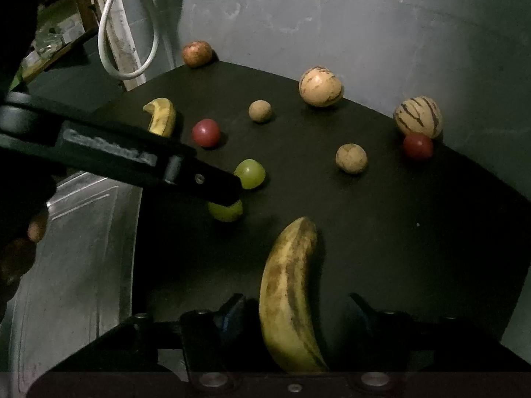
Say the depth of the metal tray. I need it in centimeters. Number only.
18.6
For a 1.5 cm opening, is the small brown round fruit at column 351, row 158 narrow enough?
No.
What is the depth value of the small brown round fruit at column 351, row 158, in centimeters? Number only.
22.3
